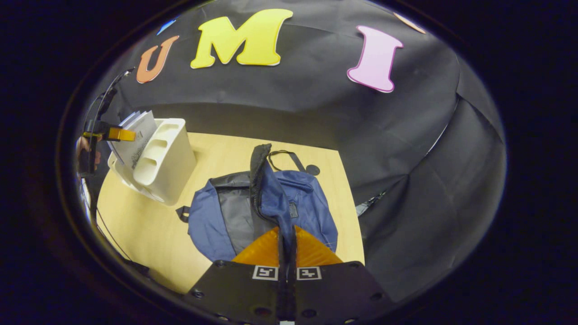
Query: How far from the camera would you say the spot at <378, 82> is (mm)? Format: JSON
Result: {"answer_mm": 308}
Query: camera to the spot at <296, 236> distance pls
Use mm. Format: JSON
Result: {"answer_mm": 120}
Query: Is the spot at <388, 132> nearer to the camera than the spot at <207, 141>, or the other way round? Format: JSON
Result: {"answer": "spot at <388, 132>"}
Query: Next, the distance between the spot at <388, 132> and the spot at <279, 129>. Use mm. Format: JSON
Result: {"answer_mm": 439}
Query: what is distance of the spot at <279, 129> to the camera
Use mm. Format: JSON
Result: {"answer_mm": 557}
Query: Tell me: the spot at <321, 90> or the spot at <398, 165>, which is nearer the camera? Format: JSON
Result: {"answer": "spot at <321, 90>"}
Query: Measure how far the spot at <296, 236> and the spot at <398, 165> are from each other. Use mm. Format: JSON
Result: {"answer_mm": 675}
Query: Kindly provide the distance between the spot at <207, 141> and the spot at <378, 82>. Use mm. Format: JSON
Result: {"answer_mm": 703}
